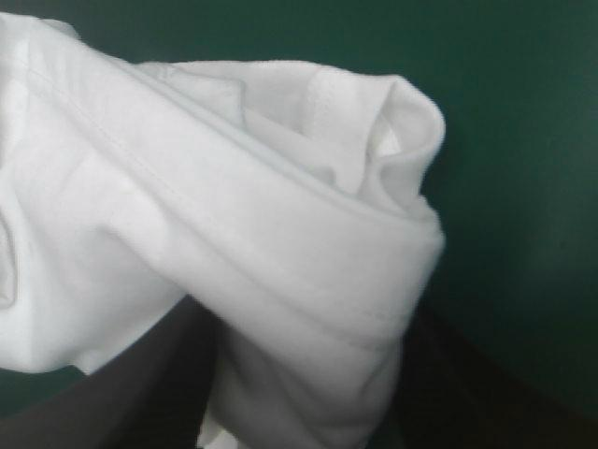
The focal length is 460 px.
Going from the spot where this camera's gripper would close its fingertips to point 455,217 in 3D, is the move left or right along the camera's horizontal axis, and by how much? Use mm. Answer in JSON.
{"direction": "right", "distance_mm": 36}

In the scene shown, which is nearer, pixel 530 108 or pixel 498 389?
pixel 498 389

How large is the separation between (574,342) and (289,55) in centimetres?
10.6

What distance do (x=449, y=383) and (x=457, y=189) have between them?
0.155ft

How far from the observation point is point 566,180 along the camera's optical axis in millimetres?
96

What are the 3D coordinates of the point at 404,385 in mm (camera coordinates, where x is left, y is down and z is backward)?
(-24, 42, -106)

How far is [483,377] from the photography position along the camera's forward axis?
8.0cm

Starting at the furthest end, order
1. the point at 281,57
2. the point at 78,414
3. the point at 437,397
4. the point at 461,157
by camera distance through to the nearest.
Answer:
the point at 281,57
the point at 461,157
the point at 437,397
the point at 78,414

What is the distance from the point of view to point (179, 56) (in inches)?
6.89

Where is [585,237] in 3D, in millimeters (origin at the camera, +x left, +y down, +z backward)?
(-58, 7, -94)

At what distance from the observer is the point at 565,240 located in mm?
96

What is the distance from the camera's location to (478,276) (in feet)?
0.355

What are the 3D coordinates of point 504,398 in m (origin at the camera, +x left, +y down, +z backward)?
(-0.033, 0.031, -0.074)

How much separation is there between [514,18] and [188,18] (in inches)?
4.54

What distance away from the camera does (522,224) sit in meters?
0.101

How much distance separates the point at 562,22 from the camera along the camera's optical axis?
0.315 ft

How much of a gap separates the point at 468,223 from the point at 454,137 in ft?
0.067

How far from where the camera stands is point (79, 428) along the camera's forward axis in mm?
62

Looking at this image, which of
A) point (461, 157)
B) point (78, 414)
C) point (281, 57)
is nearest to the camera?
point (78, 414)

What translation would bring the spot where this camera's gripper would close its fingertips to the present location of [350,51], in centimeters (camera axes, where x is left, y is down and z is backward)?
(-1.3, -7.4, -0.6)

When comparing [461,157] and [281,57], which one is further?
[281,57]

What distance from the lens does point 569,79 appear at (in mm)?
95

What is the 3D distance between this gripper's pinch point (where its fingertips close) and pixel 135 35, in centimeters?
14.1

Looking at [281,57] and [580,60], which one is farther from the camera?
[281,57]

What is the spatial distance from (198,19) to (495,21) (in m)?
0.106

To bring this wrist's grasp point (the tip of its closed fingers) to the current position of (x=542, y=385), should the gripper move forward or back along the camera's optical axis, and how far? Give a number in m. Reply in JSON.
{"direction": "back", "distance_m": 0.021}
